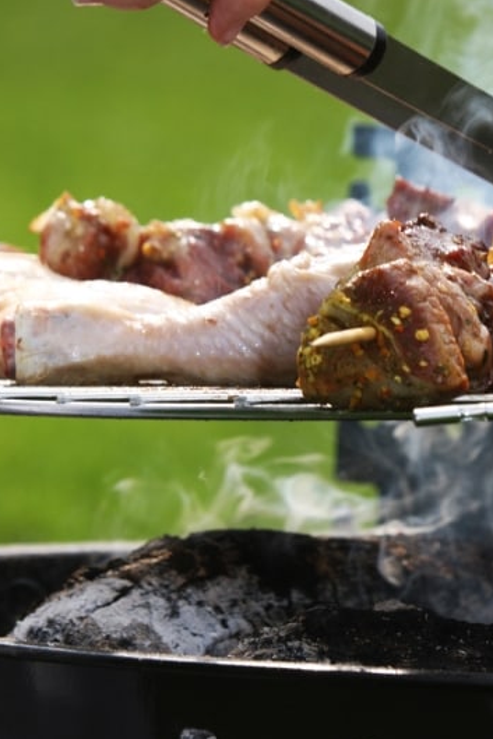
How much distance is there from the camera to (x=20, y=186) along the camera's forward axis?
888cm

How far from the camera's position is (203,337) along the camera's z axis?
185cm

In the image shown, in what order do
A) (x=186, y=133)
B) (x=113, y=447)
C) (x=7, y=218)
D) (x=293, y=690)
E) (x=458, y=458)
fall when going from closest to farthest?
1. (x=293, y=690)
2. (x=458, y=458)
3. (x=113, y=447)
4. (x=7, y=218)
5. (x=186, y=133)

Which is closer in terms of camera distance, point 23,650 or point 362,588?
point 23,650

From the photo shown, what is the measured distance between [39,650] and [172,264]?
525 mm

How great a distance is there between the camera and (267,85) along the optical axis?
1106cm

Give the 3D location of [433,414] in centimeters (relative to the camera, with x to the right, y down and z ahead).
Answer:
(13, 3, 152)

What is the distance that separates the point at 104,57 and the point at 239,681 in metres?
10.5

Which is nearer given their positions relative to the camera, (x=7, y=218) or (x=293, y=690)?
(x=293, y=690)

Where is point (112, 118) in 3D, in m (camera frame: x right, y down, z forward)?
(-0.62, -1.16, 10.08)

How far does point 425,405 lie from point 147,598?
0.44 m

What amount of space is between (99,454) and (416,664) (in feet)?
13.6

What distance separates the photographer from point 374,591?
220 centimetres

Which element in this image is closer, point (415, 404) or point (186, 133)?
point (415, 404)

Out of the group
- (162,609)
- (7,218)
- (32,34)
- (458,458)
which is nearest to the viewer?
(162,609)

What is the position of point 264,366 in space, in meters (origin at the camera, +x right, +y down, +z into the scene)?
(0.02, 0.00, 1.86)

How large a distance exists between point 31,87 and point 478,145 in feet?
30.7

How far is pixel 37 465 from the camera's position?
19.0ft

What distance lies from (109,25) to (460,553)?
36.5ft

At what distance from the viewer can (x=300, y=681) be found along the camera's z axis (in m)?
1.66

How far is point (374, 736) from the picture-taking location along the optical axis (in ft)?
5.50

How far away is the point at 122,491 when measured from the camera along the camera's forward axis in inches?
107

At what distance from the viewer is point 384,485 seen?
7.99ft
